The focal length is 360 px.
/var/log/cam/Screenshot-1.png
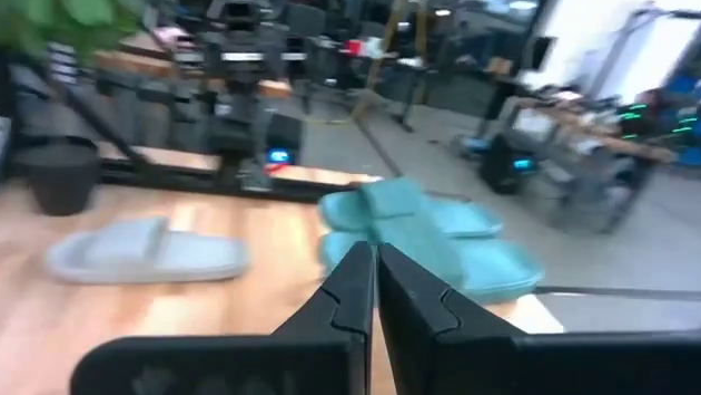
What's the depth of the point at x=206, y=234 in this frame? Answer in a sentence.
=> The photo places the point at x=206, y=234 at a depth of 0.63 m.
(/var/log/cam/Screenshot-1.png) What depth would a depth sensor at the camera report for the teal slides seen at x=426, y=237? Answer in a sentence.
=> The depth of the teal slides seen at x=426, y=237 is 0.38 m.
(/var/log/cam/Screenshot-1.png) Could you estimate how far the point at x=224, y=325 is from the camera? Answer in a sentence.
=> Relative to the camera, the point at x=224, y=325 sits at a depth of 0.48 m.
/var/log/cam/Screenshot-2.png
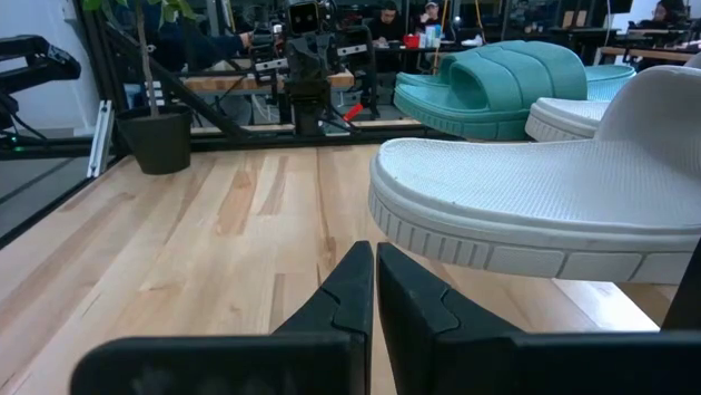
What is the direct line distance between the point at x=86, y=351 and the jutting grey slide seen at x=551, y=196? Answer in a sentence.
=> The estimated distance from the jutting grey slide seen at x=551, y=196 to the point at x=86, y=351 is 0.34 m.
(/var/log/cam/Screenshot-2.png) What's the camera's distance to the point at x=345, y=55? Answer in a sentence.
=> From where the picture was taken, the point at x=345, y=55 is about 0.56 m away.
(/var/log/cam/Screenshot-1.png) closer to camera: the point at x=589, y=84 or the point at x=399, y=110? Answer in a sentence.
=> The point at x=589, y=84 and the point at x=399, y=110 differ in depth, and the closer of them is the point at x=589, y=84.
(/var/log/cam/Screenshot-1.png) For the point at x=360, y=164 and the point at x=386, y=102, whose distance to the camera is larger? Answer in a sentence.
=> Checking the point at x=360, y=164 against the point at x=386, y=102, the farther from the camera turns out to be the point at x=386, y=102.
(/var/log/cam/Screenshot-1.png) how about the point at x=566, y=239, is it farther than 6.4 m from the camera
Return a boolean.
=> False
